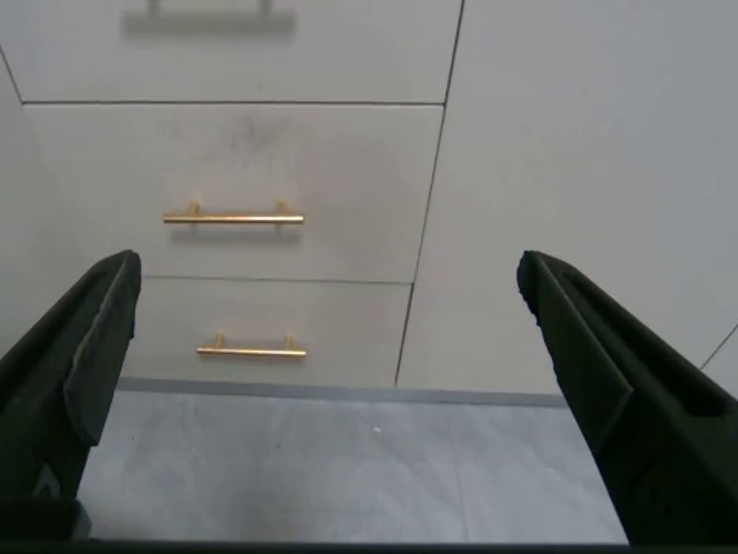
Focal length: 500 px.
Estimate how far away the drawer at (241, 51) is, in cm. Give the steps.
Actual size ≈ 39.2 cm
Edges: (3, 51), (452, 51)
Size in the image = 452 - 3 = 449 px
Distance from the camera = focal length × actual size / size in the image = 500 × 39.2 / 449 = 43.7 cm
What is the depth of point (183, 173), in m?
0.509
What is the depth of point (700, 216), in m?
0.514
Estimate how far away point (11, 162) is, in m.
0.515
